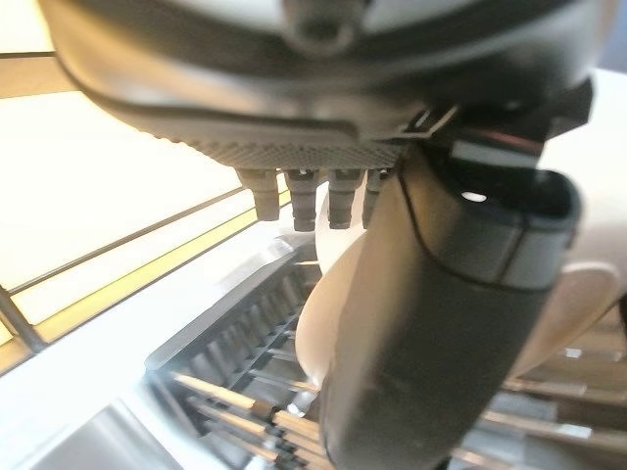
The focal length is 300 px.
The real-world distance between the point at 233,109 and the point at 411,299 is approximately 5cm.
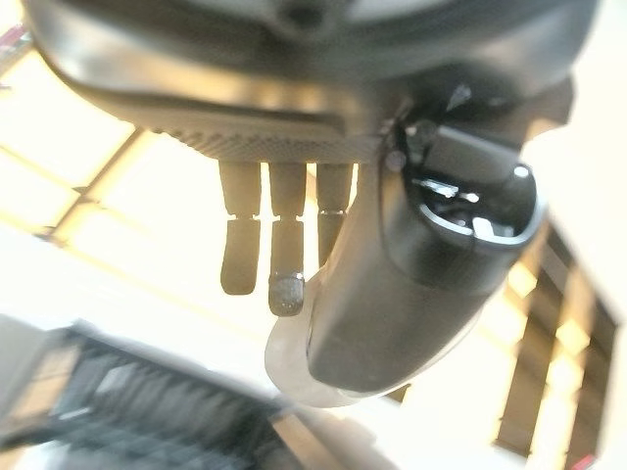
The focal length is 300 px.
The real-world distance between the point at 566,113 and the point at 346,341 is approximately 7cm.
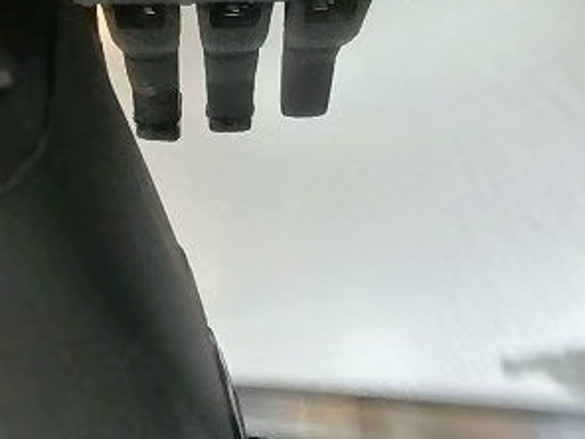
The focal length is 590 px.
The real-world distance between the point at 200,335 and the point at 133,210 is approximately 3cm.
